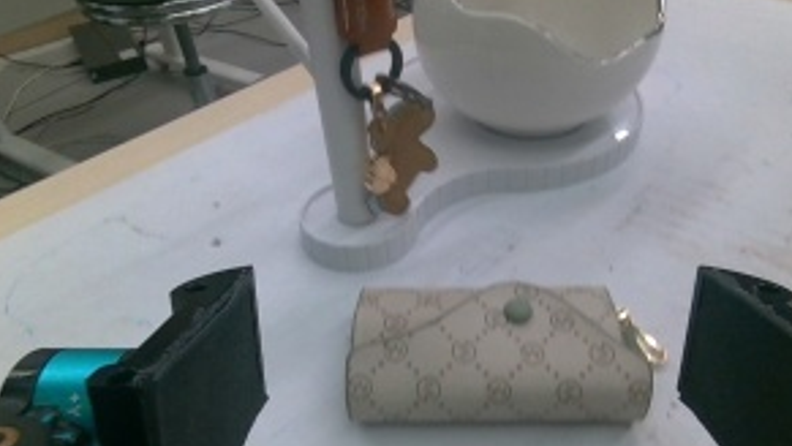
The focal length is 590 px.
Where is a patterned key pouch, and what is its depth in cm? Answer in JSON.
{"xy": [496, 360], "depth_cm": 21.3}
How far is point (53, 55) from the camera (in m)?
2.002
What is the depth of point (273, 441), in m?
0.225
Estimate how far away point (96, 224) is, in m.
0.324
